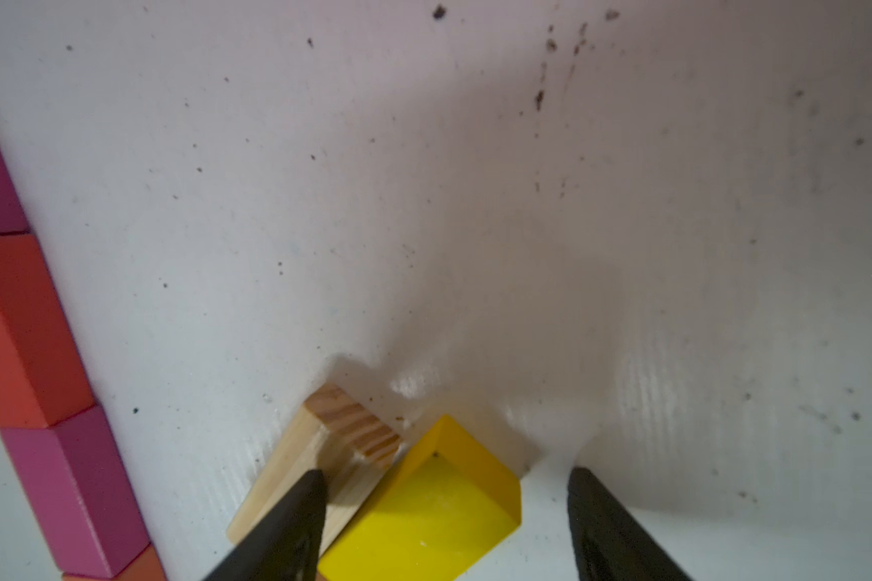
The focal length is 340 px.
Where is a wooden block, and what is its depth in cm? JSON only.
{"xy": [440, 510], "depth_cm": 9.4}
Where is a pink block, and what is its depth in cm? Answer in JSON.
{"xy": [66, 458], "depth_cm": 11.7}
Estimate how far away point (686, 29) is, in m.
0.073
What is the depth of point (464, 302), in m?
0.094
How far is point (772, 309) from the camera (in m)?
0.081
